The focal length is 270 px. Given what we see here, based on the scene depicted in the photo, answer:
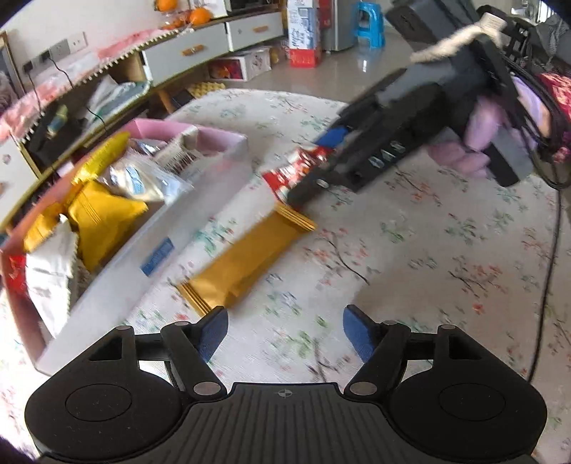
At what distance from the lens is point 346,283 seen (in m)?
0.181

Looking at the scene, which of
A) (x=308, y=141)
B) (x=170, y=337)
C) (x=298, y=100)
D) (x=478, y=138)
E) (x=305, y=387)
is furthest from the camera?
(x=298, y=100)

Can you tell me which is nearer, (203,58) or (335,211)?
(335,211)

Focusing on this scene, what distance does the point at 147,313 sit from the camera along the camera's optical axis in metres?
0.175

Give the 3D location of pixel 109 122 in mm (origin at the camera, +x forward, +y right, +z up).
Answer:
(749, -655, 461)

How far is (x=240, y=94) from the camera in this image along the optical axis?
1.304 ft

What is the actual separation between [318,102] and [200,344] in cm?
36.7

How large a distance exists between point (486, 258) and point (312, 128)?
0.244 m

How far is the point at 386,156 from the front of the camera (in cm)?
14.4

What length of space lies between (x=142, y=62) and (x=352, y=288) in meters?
1.122

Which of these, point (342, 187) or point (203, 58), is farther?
point (203, 58)

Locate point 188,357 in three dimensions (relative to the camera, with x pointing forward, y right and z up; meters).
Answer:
(0.074, -0.030, -0.034)

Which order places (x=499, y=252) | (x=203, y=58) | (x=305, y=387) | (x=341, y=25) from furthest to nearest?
(x=341, y=25) > (x=203, y=58) > (x=499, y=252) > (x=305, y=387)

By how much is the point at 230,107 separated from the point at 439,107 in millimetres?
324

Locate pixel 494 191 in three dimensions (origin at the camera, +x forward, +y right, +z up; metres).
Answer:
(0.226, 0.232, 0.061)

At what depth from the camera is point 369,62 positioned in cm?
149.6

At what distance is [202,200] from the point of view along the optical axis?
21.2 cm

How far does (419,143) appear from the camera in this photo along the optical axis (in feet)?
0.447

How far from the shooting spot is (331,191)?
9.28 inches

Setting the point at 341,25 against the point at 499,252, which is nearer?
the point at 499,252

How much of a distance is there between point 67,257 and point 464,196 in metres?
0.349

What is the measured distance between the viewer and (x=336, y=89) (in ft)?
3.840

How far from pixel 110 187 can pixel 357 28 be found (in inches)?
98.63
